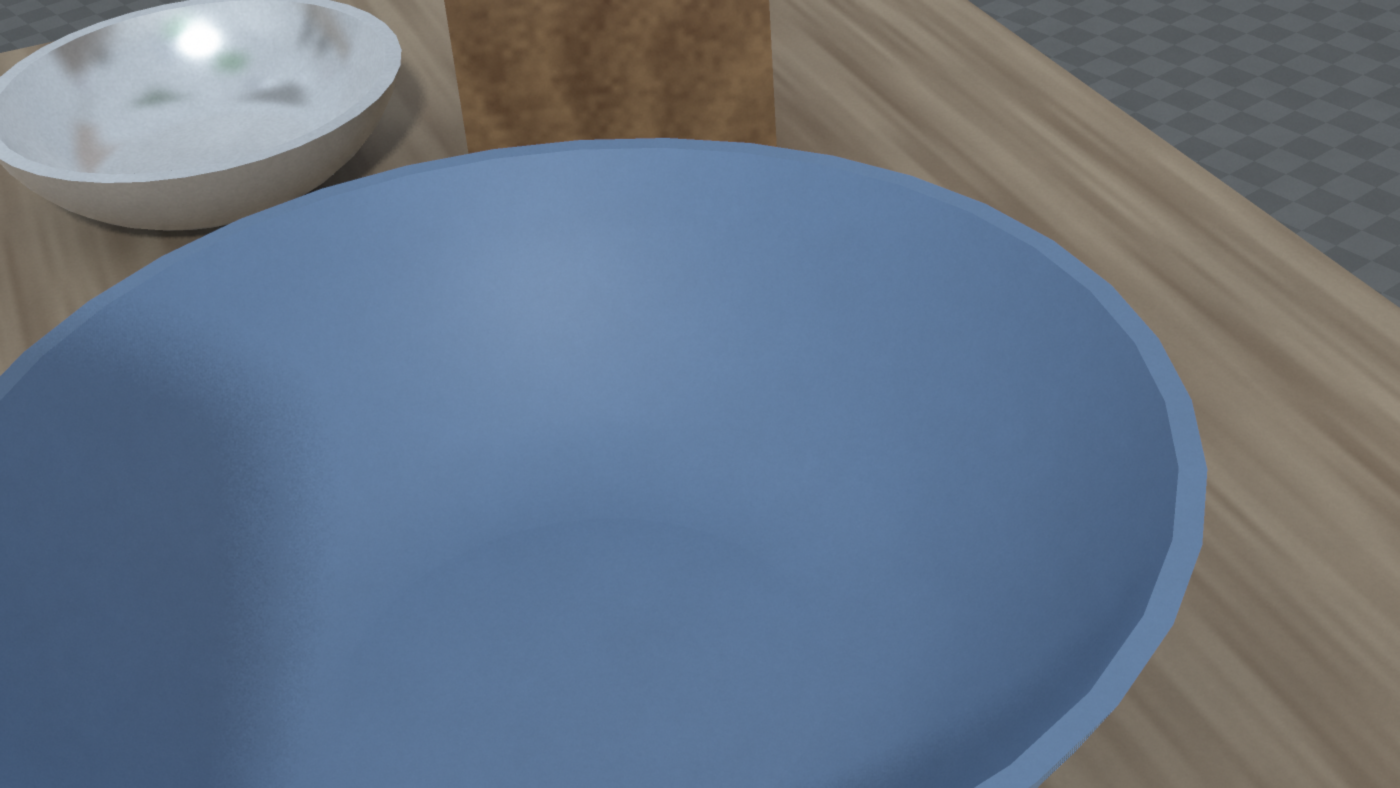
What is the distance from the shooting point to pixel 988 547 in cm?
23.3

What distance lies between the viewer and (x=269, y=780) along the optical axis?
22.2 cm

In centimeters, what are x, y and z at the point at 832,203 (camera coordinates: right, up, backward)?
(1.9, 2.7, -26.2)

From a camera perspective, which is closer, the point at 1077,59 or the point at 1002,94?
the point at 1002,94

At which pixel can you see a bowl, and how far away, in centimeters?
[196,109], 37.4 centimeters

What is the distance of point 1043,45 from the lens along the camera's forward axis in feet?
5.99

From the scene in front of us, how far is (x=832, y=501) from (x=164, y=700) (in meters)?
0.09

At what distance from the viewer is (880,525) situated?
0.25 meters

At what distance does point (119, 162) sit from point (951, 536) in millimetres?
198

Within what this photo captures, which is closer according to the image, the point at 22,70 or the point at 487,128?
the point at 487,128

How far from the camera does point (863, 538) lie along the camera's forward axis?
0.817ft

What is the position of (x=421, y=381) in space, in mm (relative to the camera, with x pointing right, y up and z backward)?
(-40, 2, -268)

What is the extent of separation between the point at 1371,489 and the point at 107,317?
0.17 meters

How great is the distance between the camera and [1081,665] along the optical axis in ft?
0.64

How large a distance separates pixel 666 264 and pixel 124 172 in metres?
0.14

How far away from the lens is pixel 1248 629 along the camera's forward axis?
0.785 feet

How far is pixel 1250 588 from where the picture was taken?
0.25 meters

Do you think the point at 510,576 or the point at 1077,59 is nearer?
the point at 510,576
